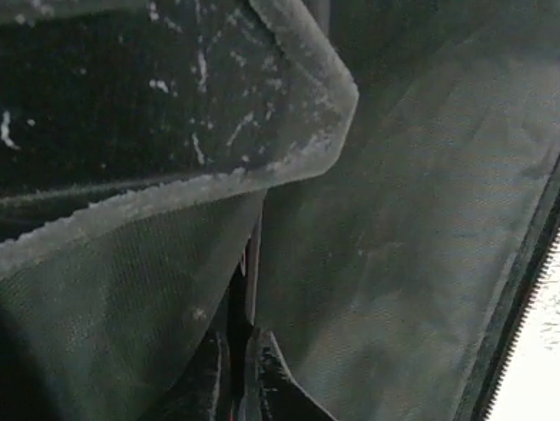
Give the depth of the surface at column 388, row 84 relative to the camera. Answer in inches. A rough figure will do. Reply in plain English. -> Seen from the camera, the surface at column 388, row 84 lies at a depth of 8 in.
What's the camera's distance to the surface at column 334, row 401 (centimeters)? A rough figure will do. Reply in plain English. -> In this image, the depth of the surface at column 334, row 401 is roughly 21 cm.
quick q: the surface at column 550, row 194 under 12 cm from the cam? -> No.
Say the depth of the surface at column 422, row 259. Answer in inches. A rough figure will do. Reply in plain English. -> From where the picture was taken, the surface at column 422, row 259 is about 8 in away.
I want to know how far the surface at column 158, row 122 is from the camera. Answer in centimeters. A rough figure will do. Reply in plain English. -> The distance between the lens and the surface at column 158, row 122 is 6 cm.
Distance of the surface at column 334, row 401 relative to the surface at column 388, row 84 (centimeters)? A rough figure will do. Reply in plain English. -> The straight-line distance between the surface at column 388, row 84 and the surface at column 334, row 401 is 11 cm.
